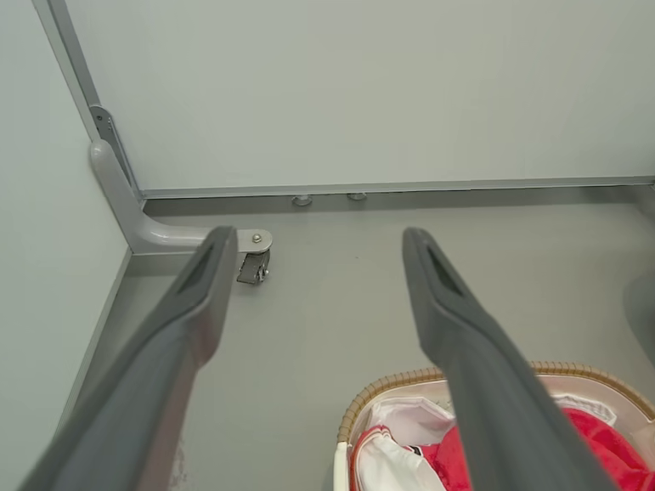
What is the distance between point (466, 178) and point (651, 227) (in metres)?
0.370

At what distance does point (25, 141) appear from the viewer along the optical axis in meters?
0.366

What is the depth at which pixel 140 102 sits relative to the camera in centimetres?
57.9

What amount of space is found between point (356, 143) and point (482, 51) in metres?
0.221

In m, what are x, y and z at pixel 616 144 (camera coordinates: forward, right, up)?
(0.708, 0.494, 0.172)

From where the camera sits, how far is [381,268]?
696 millimetres

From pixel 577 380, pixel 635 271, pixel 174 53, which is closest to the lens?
pixel 577 380

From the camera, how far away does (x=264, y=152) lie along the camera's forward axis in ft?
2.158

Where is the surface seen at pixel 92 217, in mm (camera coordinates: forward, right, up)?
(494, -288, 34)

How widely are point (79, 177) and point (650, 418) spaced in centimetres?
63.2

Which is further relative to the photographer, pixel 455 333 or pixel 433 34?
pixel 433 34

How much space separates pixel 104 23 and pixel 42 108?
0.595 feet

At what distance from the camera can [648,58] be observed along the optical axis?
1.961 feet

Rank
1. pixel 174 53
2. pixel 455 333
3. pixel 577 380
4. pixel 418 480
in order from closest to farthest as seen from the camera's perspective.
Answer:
1. pixel 455 333
2. pixel 418 480
3. pixel 577 380
4. pixel 174 53

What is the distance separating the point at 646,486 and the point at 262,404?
1.290 ft

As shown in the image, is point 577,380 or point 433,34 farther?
point 433,34

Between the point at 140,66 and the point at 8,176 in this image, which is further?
the point at 140,66

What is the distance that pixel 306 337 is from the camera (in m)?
0.605

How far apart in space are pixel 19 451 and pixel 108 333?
0.246m

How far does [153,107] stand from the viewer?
23.09 inches

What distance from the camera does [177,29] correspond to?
511mm

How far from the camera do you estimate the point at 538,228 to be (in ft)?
2.523

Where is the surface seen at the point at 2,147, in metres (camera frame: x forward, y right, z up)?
(0.335, -0.281, 0.084)
